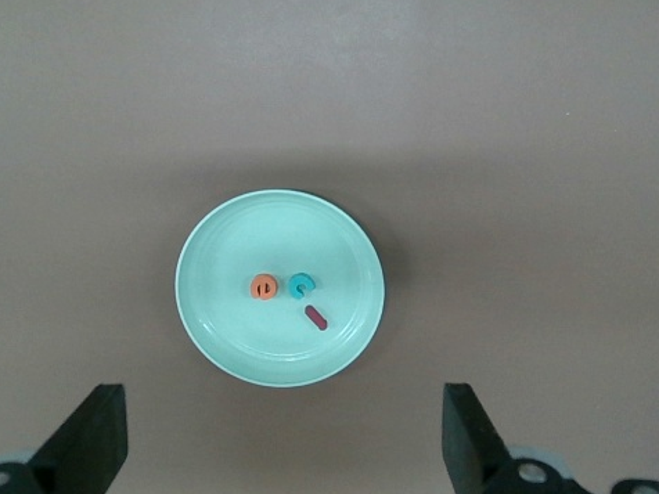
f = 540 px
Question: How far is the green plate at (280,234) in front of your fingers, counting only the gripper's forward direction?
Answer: about 35.0 cm

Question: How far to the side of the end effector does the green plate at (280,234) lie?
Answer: left 2.8 cm

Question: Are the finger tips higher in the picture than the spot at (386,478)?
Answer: yes

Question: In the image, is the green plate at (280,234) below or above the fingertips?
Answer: above

